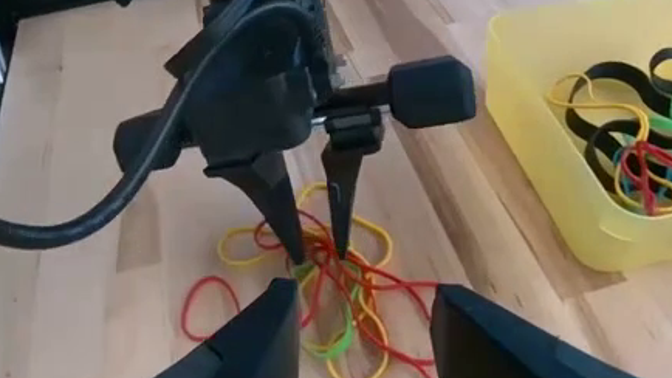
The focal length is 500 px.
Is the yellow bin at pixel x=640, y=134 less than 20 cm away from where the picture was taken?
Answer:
no
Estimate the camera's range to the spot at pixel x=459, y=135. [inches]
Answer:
14.7
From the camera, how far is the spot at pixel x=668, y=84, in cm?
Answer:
38.4
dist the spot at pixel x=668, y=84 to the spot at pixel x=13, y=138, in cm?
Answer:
51.8
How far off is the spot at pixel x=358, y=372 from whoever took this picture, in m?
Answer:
0.266
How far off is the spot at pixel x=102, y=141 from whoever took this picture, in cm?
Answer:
39.8
